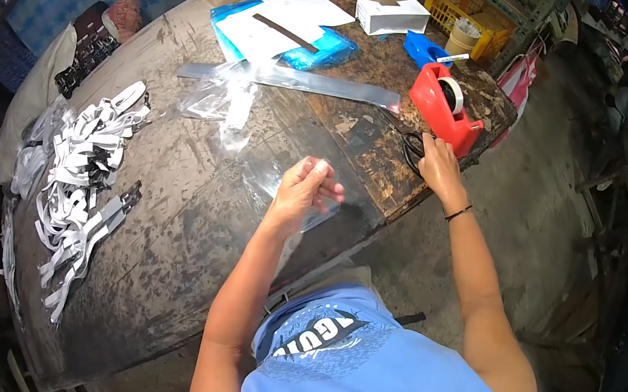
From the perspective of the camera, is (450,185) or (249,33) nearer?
(450,185)

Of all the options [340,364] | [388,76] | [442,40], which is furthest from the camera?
[442,40]

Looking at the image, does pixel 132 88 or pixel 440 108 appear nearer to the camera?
pixel 440 108

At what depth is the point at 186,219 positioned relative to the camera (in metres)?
0.468

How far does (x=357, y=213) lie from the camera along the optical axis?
45.9 cm

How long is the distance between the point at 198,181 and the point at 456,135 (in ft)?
1.867

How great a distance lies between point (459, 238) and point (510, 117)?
1.588 ft

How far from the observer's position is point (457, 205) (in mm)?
370

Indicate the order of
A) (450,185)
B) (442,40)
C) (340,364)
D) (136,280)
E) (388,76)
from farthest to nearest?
(442,40) → (388,76) → (136,280) → (450,185) → (340,364)

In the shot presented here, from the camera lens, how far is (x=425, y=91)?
47.6cm

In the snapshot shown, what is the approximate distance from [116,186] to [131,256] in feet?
0.677

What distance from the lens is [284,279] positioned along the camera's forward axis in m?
0.428

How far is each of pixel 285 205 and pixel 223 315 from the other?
0.188 m

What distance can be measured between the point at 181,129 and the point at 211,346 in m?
0.500

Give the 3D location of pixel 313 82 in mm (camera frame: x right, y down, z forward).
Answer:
(2, -282, 556)

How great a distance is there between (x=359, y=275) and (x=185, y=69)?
0.747m

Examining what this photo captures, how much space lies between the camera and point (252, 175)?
49.5cm

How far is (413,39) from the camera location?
522 millimetres

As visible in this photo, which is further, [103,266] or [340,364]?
[103,266]

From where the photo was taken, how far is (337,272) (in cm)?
53.1

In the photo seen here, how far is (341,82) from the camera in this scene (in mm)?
551

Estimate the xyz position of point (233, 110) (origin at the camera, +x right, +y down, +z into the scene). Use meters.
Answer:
(-0.192, -0.208, 0.532)

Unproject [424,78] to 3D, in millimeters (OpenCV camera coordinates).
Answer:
(251, -264, 457)
